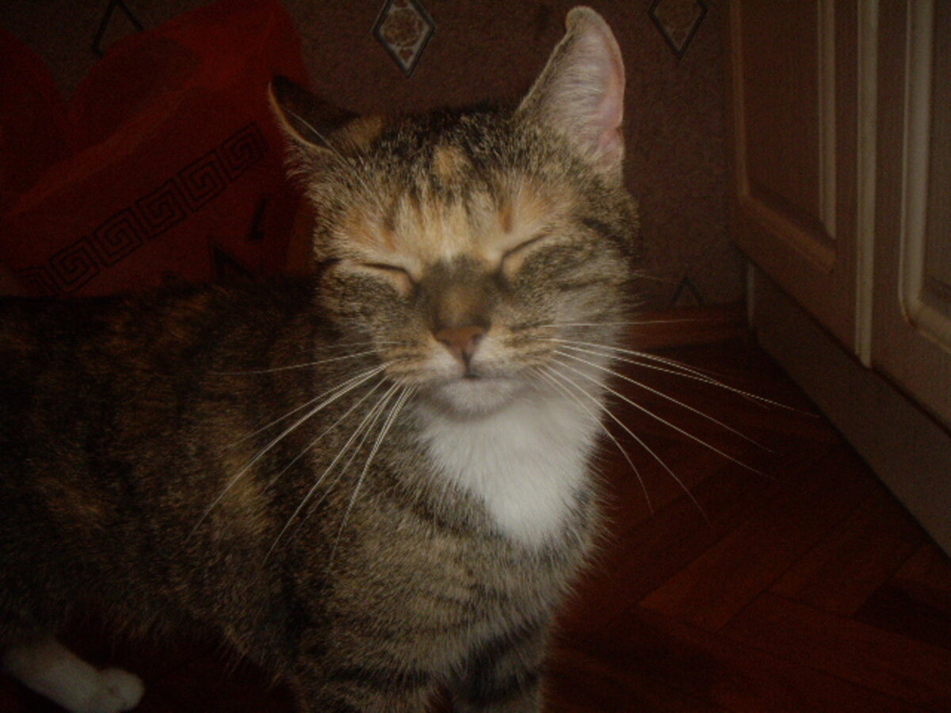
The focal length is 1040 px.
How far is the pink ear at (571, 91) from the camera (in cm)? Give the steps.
Opposite edges: (593, 10), (594, 170)
Actual size ≈ 5.8 cm
Apparent size = √((594 - 593)² + (170 - 10)²) = 160 px
Distance from the camera = focal length · actual size / apparent size = 1040 · 5.8 / 160 = 37.7 cm
